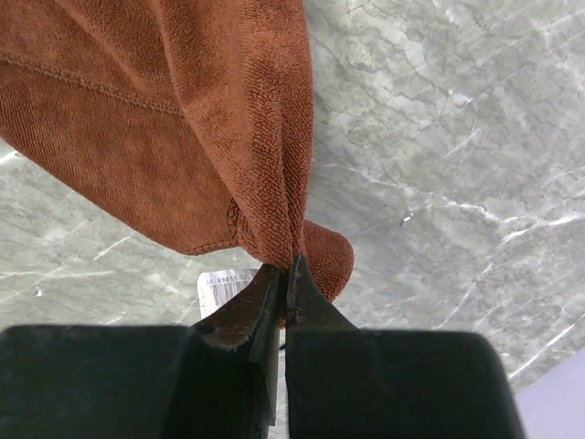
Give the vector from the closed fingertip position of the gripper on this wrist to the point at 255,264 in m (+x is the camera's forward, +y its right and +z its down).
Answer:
(0.107, -0.026, 0.015)

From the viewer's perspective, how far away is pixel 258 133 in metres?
0.164

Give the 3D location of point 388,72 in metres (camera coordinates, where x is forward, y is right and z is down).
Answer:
(0.210, 0.053, -0.085)

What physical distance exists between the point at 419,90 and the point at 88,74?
0.610ft

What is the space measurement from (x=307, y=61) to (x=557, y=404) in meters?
0.421

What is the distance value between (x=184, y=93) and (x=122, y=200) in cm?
7.7

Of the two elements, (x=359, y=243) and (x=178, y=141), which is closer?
(x=178, y=141)

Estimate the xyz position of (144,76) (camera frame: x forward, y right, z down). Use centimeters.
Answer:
(18.8, -8.1, -7.4)

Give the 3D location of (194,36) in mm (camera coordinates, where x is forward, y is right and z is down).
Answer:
(174, -51, -89)

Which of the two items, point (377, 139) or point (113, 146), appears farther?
point (377, 139)

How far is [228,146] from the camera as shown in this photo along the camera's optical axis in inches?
6.62

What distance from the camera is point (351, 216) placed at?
0.250 metres

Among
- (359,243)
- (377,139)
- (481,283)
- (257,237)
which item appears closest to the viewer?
(257,237)

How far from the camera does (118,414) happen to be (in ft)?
0.095

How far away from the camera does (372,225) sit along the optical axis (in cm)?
25.6

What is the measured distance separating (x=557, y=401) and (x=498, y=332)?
0.423 feet

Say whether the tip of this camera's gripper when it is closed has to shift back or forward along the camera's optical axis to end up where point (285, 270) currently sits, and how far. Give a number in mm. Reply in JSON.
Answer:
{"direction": "back", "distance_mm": 24}

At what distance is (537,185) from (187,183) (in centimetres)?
24.5

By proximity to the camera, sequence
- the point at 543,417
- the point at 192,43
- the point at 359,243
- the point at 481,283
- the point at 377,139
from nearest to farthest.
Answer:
the point at 192,43 → the point at 377,139 → the point at 359,243 → the point at 481,283 → the point at 543,417

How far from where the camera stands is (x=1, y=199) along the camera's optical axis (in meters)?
0.212

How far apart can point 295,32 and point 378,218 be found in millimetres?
132

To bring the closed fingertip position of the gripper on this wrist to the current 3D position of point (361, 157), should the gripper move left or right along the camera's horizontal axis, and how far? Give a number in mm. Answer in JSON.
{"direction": "right", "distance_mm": 45}

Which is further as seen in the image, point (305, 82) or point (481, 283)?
point (481, 283)

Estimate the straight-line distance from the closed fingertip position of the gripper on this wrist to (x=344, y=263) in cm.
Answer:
5.7

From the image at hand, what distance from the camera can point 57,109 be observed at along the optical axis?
18.8 centimetres

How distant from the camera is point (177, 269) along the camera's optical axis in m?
0.249

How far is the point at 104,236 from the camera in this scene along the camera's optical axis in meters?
0.231
